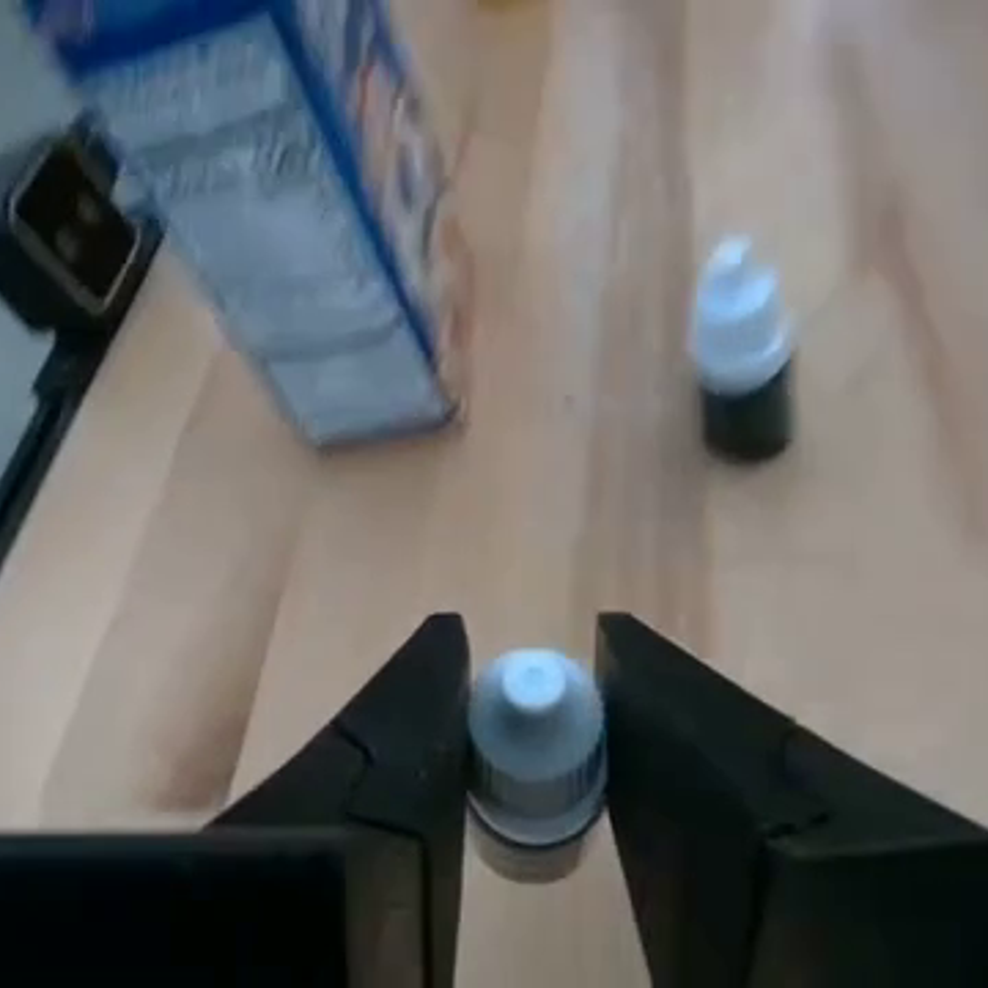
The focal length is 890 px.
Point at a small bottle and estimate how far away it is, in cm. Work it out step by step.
Pixel: (742, 327)
Opposite edges: (690, 348), (791, 348)
Size in the image = 791 - 690 = 101 px
Real size ~ 1.9 cm
Depth = focal length * real size / size in the image = 890 * 1.9 / 101 = 16.7 cm
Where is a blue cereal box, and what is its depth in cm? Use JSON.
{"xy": [253, 97], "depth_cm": 14.9}
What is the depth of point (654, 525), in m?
0.184
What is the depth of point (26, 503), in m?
0.258
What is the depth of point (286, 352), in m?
0.197
